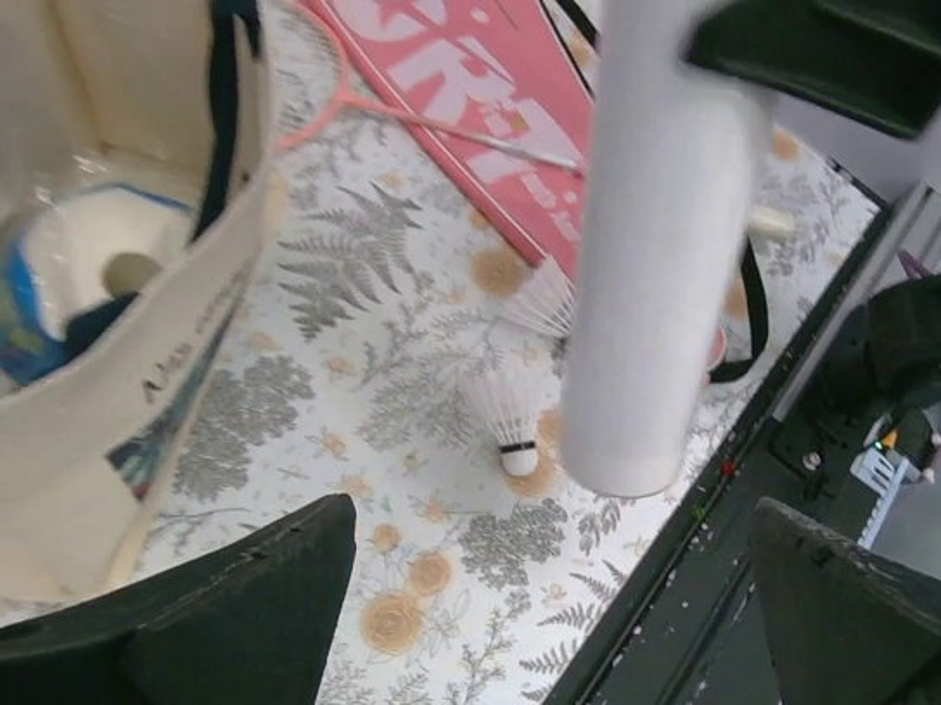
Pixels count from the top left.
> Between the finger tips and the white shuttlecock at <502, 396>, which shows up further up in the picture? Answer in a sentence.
The white shuttlecock at <502, 396> is further up in the picture.
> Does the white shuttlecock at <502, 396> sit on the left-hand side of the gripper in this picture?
yes
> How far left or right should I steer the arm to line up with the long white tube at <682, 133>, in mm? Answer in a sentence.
The arm's lateral step to align the jaws with the long white tube at <682, 133> is 42mm to the right.
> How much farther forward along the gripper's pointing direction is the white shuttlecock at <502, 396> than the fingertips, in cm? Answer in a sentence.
Counting only the direction the gripper points, the white shuttlecock at <502, 396> is ahead of the jaw tips by 27.3cm.
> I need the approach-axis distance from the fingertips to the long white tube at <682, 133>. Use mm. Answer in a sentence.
Measured along the approach axis, the fingertips are short of the long white tube at <682, 133> by 129mm.
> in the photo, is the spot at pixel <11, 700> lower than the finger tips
Yes.
